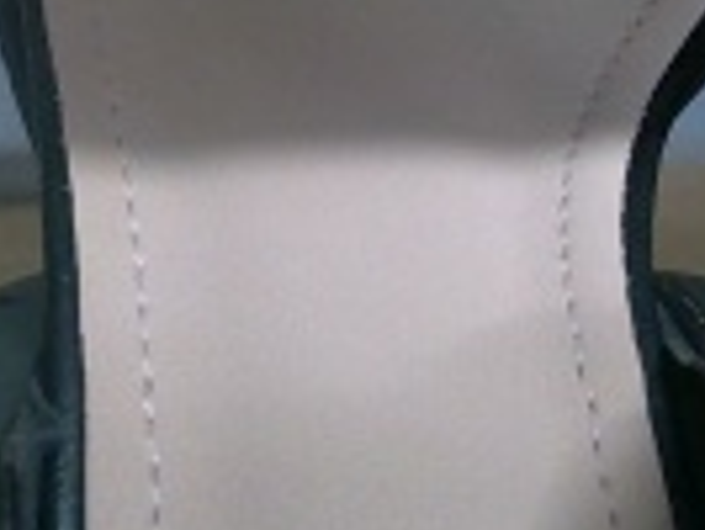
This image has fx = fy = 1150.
Quick check: how far is the point at 617,474 from the point at 92,50? Use cm.
Answer: Around 5.4 cm, point to point.
need distance the point at 437,241 to the point at 288,458
Use cm.
Answer: Approximately 2.2 cm.
How much distance lies between the point at 103,161 and the point at 193,331, point to point? Use cm.
Answer: Approximately 1.6 cm.
From where this photo was taken, how far away is the point at 103,161? Use cm.
Answer: Estimated at 9.2 cm.
What depth does the camera see the point at 193,331 at? Use cm.
Answer: I'd estimate 8.9 cm.
Can you tell how far the point at 288,458 is from the camera? Use cm.
Answer: The point at 288,458 sits about 8.5 cm away.
How far away does the point at 617,474 sit from the point where this was shot? Use cm.
Answer: I'd estimate 8.8 cm.
Tell me if the point at 654,135 is beyond 4 cm from the camera. True or false?
Answer: true
